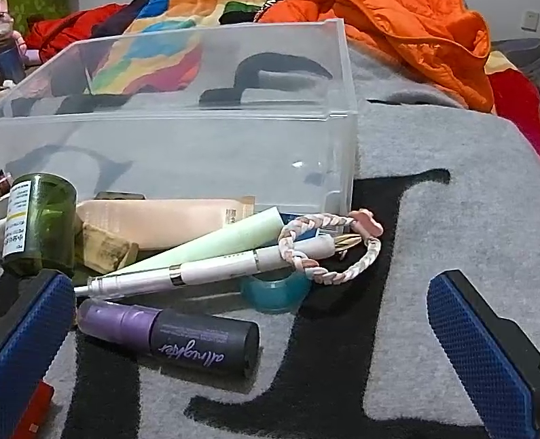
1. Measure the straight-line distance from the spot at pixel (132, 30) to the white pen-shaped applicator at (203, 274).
0.767 m
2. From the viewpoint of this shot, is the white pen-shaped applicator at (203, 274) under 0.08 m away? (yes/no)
No
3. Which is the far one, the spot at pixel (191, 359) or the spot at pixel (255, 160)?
The spot at pixel (255, 160)
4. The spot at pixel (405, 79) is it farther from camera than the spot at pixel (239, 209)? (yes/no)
Yes
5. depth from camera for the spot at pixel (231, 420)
0.164 m
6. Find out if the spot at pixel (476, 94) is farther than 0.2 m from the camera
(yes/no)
Yes
